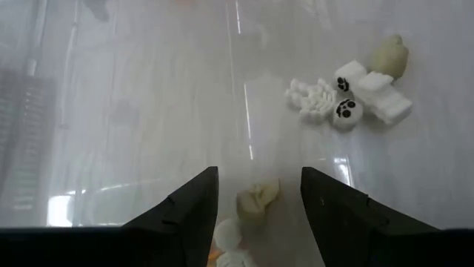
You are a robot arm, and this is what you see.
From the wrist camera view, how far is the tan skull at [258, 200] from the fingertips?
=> 0.01 meters
